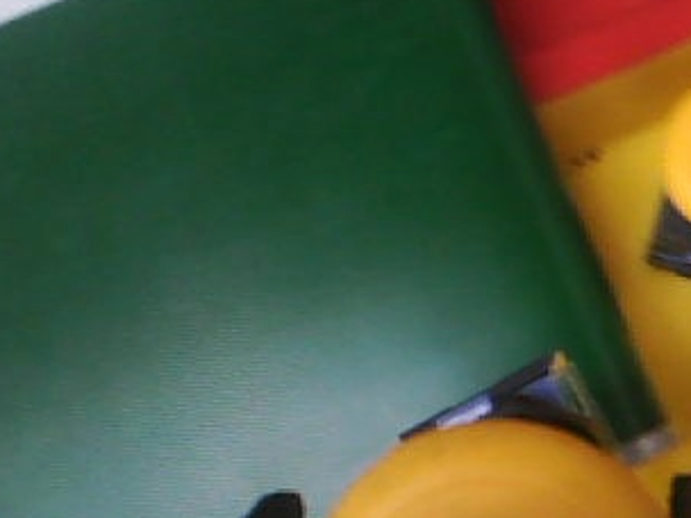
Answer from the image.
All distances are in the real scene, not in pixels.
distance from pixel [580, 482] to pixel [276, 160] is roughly 170 millimetres
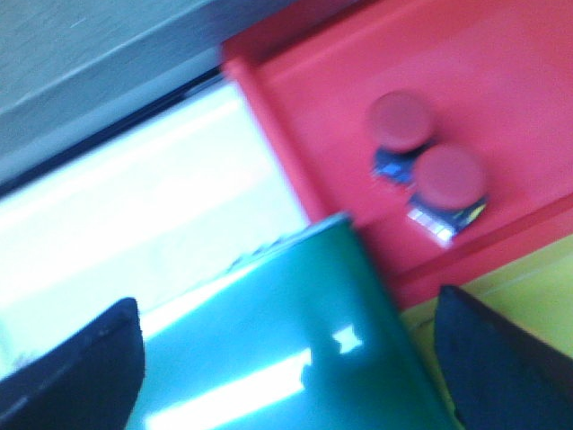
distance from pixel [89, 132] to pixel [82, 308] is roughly 147 millimetres
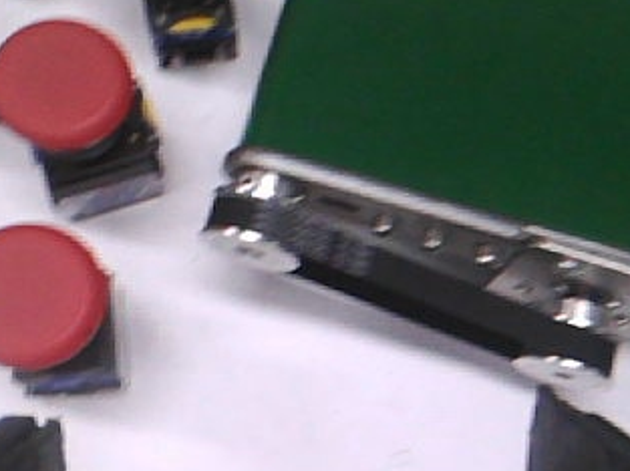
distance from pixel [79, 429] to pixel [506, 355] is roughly 134 millimetres
